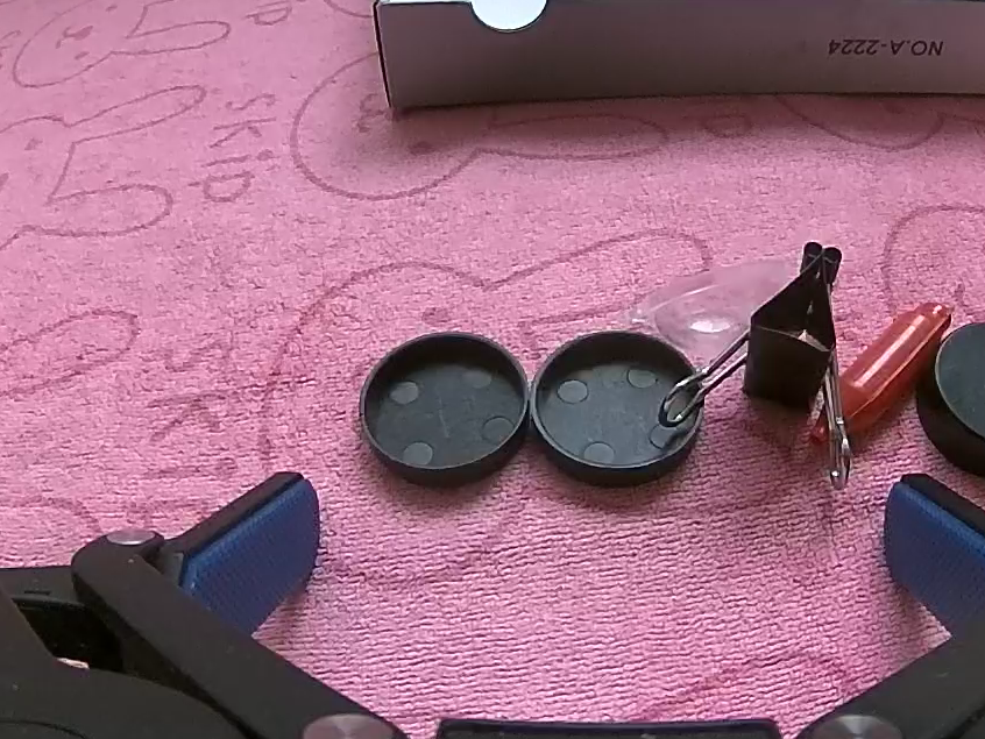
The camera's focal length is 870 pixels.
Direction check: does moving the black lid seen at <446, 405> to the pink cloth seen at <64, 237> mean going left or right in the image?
Left
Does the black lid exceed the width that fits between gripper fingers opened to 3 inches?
No
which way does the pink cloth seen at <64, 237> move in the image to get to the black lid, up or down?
Down
